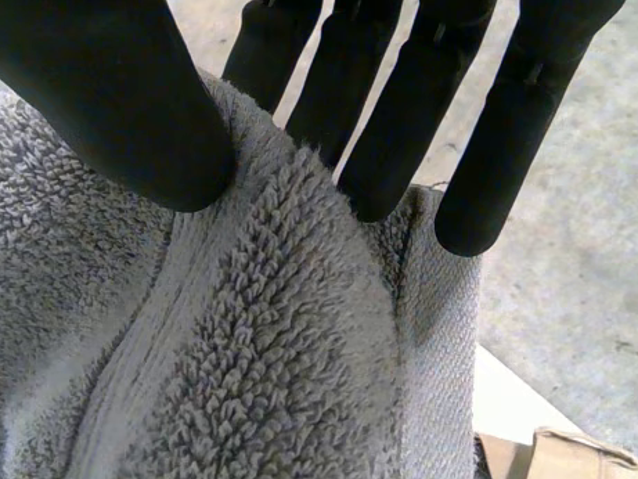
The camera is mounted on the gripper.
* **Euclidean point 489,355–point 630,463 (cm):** 34
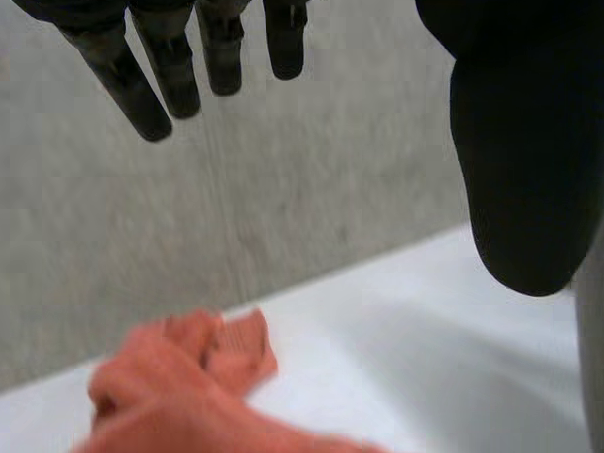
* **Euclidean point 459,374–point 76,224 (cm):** 52
